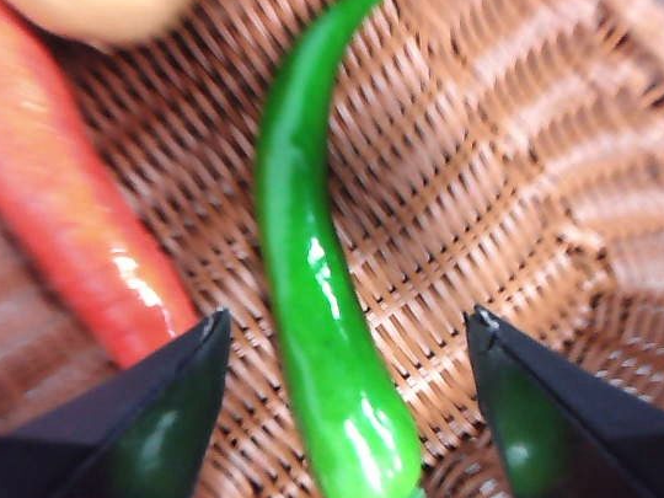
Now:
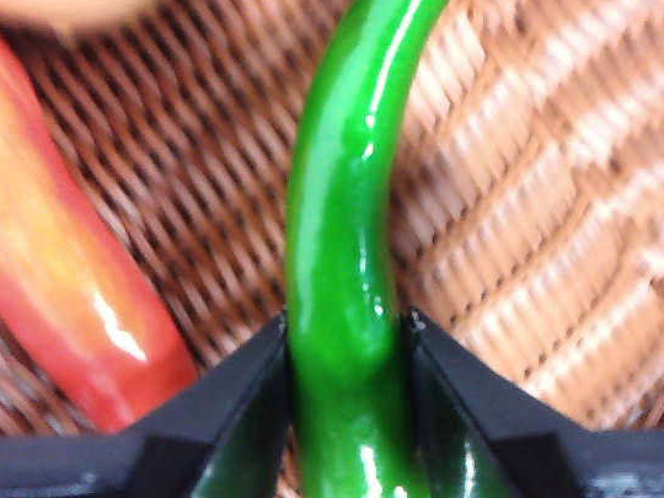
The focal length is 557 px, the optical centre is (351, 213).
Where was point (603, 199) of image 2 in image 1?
[525, 183]
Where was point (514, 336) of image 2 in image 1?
[457, 294]
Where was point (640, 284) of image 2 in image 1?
[558, 250]
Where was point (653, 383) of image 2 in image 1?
[571, 332]
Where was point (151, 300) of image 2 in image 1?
[161, 258]
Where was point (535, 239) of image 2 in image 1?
[472, 215]
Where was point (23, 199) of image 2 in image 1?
[64, 172]
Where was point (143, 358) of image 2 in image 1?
[154, 300]
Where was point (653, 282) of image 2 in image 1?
[569, 248]
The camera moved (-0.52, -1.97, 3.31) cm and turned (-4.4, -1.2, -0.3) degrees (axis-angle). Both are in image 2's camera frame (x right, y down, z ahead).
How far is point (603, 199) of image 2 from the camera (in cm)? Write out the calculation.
Match in image 1: (525, 183)
Lens distortion: small
With the camera's turn undone = (525, 183) rotated by (4.4, 1.2, 0.3) degrees = (539, 140)
Disparity in x = 539 - 603 = -64 px
Pixels from centre = 539 - 351 = 188 px
Depth = (focal length * move right - pixels from centre * move ahead) / disparity = (557 * (-0.52) - 188 * 3.31) / (-64) = (-289.64 - 622.28) / (-64) = -911.92 / (-64) = 14.2 cm
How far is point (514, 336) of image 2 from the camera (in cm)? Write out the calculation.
Match in image 1: (457, 294)
Lens distortion: small
With the camera's turn undone = (457, 294) rotated by (4.4, 1.2, 0.3) degrees = (468, 252)
Disparity in y = 252 - 336 = -84 px
Pixels from centre = 252 - 213 = 39 px
Depth = (focal length * move down - pixels from centre * move ahead) / disparity = (557 * (-1.97) - 39 * 3.31) / (-84) = (-1097.29 - 129.09) / (-84) = -1226.38 / (-84) = 14.6 cm
